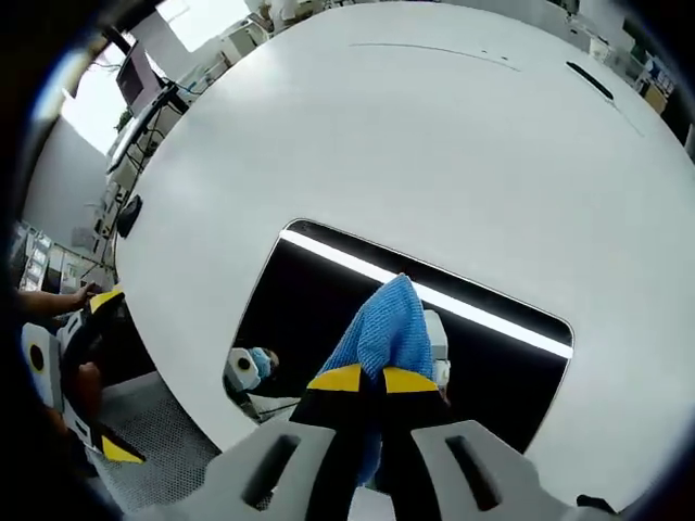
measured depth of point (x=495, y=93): 7 inches
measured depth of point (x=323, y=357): 5 inches
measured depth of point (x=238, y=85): 13 inches
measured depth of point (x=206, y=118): 12 inches
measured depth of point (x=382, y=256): 6 inches
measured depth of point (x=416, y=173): 7 inches
